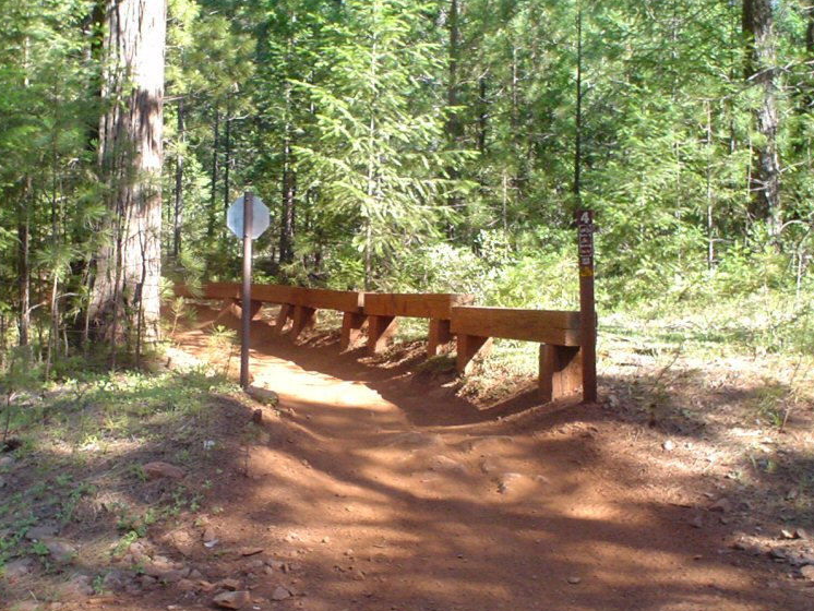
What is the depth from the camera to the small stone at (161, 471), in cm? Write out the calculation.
Edges: (142, 469), (183, 471)
Physical size across the line of sight ≈ 30.8 cm
Size in pixels = √((183 - 142)² + (471 - 469)²) = 41 px
Focal length ≈ 860 px
Depth = focal length × physical size / size in pixels = 860 × 30.8 / 41 = 646.0 cm
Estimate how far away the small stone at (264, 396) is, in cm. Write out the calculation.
Edges: (246, 388), (278, 405)
Physical size across the line of sight ≈ 36.9 cm
Size in pixels = √((278 - 246)² + (405 - 388)²) = 36 px
Depth = focal length × physical size / size in pixels = 860 × 36.9 / 36 = 881.5 cm
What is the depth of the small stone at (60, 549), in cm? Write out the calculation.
Edges: (44, 543), (76, 556)
Physical size across the line of sight ≈ 22.6 cm
Size in pixels = √((76 - 44)² + (556 - 543)²) = 35 px
Depth = focal length × physical size / size in pixels = 860 × 22.6 / 35 = 555.3 cm
